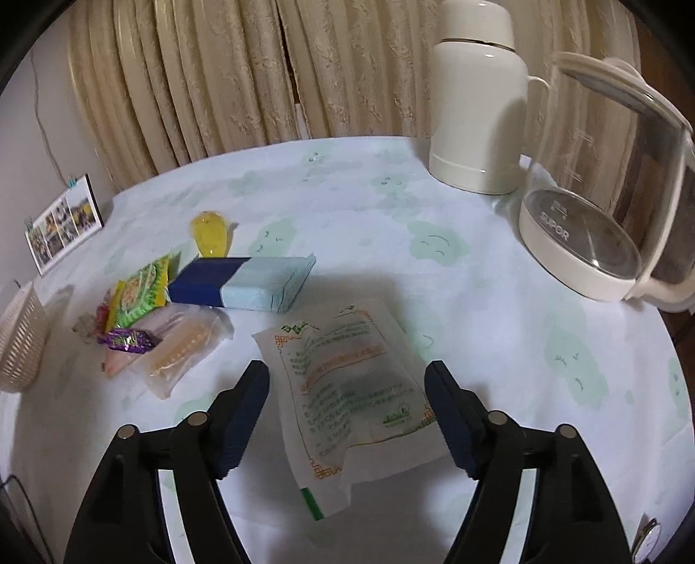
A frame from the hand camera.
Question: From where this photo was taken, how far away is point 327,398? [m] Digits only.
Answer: 0.129

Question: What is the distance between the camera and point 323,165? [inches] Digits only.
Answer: 14.1

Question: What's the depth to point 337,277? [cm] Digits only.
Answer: 20.2

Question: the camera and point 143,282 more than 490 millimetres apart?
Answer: No.

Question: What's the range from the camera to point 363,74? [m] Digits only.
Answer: 0.622

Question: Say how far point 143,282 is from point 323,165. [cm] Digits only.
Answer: 28.6

